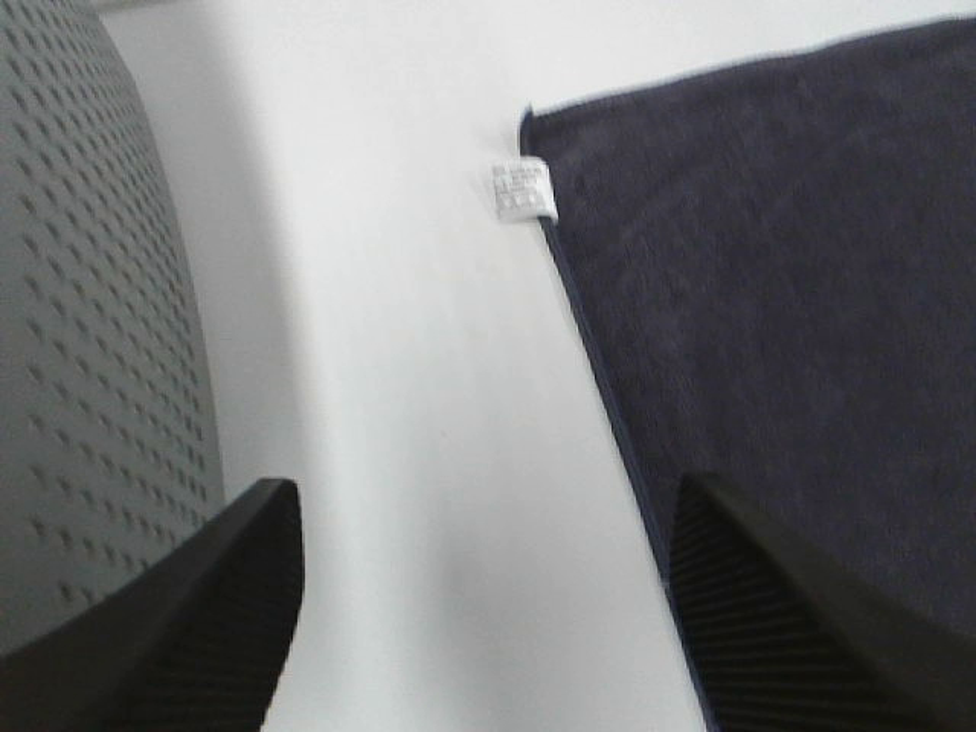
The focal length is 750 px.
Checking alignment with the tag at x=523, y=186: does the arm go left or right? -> right
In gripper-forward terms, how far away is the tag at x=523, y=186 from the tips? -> 0.238 m
